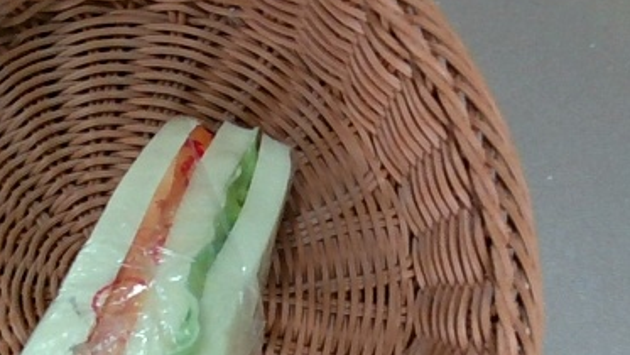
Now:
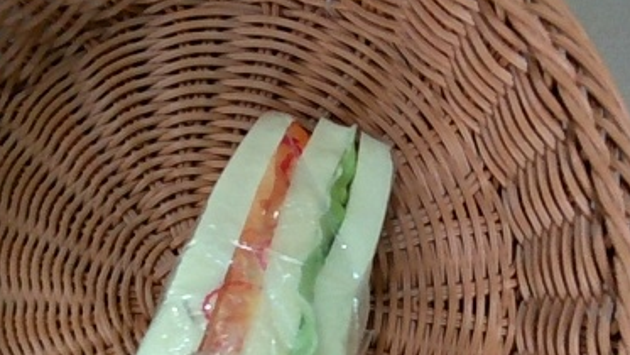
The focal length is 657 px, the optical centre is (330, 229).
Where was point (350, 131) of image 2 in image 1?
[252, 133]
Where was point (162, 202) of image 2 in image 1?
[75, 204]
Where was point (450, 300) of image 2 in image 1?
[352, 290]
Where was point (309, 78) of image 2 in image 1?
[216, 83]
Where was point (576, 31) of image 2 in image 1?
[453, 41]
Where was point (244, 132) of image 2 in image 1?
[151, 136]
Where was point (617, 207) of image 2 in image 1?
[492, 200]
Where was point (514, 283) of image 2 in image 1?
[411, 273]
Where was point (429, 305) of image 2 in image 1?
[333, 296]
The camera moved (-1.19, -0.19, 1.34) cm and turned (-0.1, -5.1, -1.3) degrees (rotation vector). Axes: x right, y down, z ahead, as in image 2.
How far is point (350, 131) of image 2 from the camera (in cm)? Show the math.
Match in image 1: (252, 133)
Lens distortion: small
Without the rotation = (252, 133) rotated by (0.1, 5.1, 1.3) degrees = (313, 131)
Shift in x = 313 - 350 = -37 px
Pixels from centre = 313 - 330 = -17 px
Depth = (focal length * move right - pixels from centre * move ahead) / shift = (657 * (-1.19) - (-17) * 1.34) / (-37) = (-781.83 - (-22.78)) / (-37) = -759.05 / (-37) = 20.5 cm
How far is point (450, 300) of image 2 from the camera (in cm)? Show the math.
Match in image 1: (352, 290)
Lens distortion: small
Without the rotation = (352, 290) rotated by (0.1, 5.1, 1.3) degrees = (409, 290)
Shift in x = 409 - 450 = -41 px
Pixels from centre = 409 - 330 = 79 px
Depth = (focal length * move right - pixels from centre * move ahead) / shift = (657 * (-1.19) - 79 * 1.34) / (-41) = (-781.83 - 105.86) / (-41) = -887.69 / (-41) = 21.7 cm
